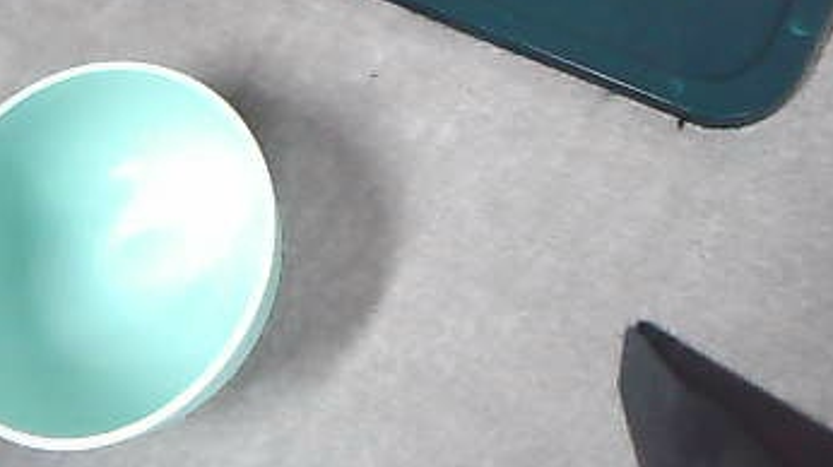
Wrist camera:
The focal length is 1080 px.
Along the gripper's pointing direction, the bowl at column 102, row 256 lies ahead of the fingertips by 239 mm.
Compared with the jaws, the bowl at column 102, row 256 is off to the left.
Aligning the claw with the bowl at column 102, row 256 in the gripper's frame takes 65 mm to the left and 121 mm down.
